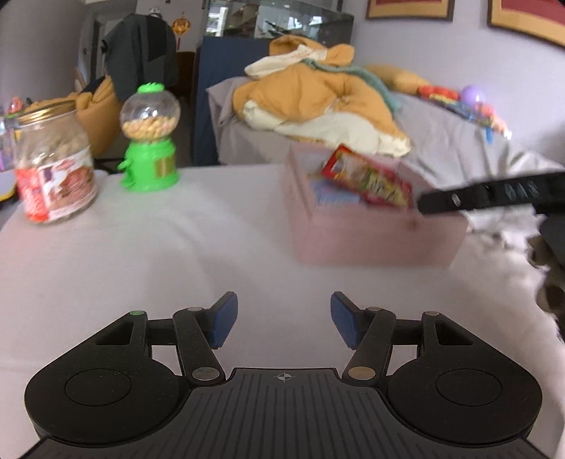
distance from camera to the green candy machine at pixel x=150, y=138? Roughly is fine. roughly 30 centimeters
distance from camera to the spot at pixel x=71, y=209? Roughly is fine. roughly 25 centimeters
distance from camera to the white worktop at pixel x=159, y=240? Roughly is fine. roughly 25 centimeters
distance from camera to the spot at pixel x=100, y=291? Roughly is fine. roughly 18 centimeters
